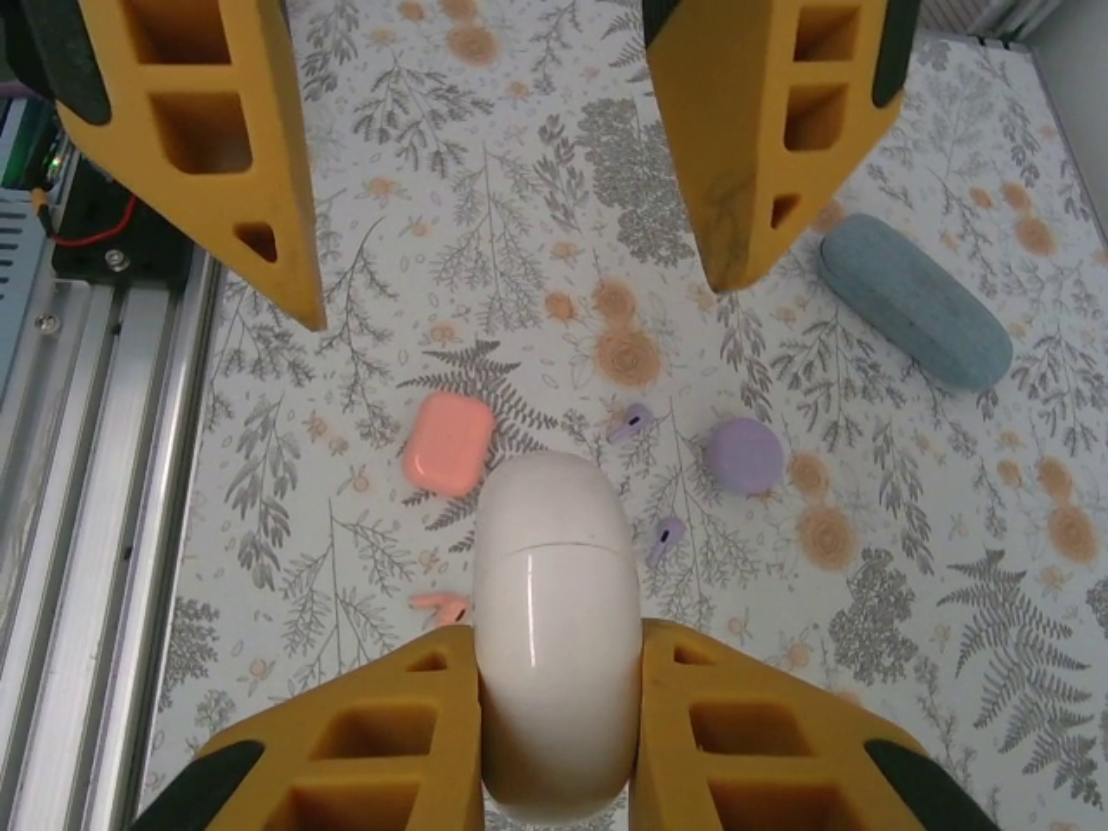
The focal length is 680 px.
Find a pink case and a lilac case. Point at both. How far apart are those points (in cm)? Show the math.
Pink case: at (447, 444), depth: about 38.8 cm
Lilac case: at (745, 454), depth: about 42.4 cm
Gap in the image plane: about 18.0 cm
Depth gap = 42.4 - 38.8 = 3.6 cm
Distance = sqrt(gap in the image plane^2 + depth gap^2) = sqrt(18.0^2 + 3.6^2) = 18.4 cm
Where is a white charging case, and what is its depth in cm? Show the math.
Pixel: (556, 591)
Edge pixels: (475, 636), (641, 636)
Size in pixels = 641 - 475 = 166 px
Physical size: about 2.0 cm
Distance = focal length * physical size / size in pixels = 680 * 2.0 / 166 = 8.2 cm
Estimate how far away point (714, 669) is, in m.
0.078
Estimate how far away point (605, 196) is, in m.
0.501
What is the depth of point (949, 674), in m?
0.420
